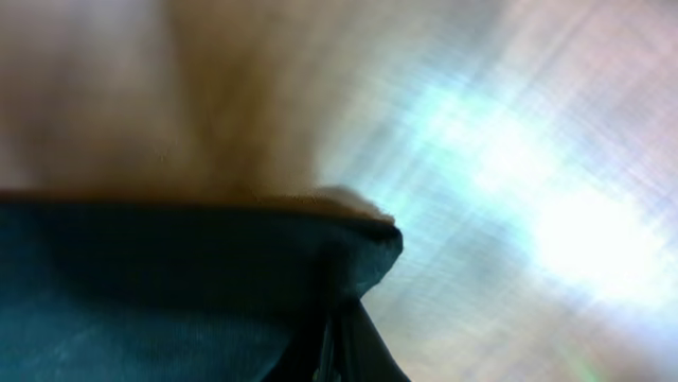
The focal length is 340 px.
**Question:** Would point 179,302 be farther from the viewpoint than point 373,55? Return a boolean.
**Answer:** true

**Question:** Quick one: depth of point 56,215? Use m. No need to be exact. Reply in plain English.
**Answer:** Point 56,215 has a depth from the camera of 0.07m.

**Question:** Along the viewing direction, how far away is point 600,249? Use m. No need to be exact. Reply in plain English.
**Answer:** The photo places point 600,249 at a depth of 0.11m.

**Question:** Estimate, in the real 3D scene, the distance from point 373,55 to point 620,115. Use m. No need to be exact. Reply in plain English.
**Answer:** The estimated distance from point 620,115 to point 373,55 is 0.07m.

**Question:** Range to point 656,32? Use m. No need to be exact. Reply in plain English.
**Answer:** Point 656,32 has a depth from the camera of 0.07m.

**Question:** What's the camera's distance to point 620,115? Use m. No need to be exact. Reply in plain English.
**Answer:** Point 620,115 lies at roughly 0.08m from the camera.

**Question:** How far is point 598,332 from me, looking through this camera? Use m. No need to be exact. Reply in plain English.
**Answer:** The photo places point 598,332 at a depth of 0.13m.

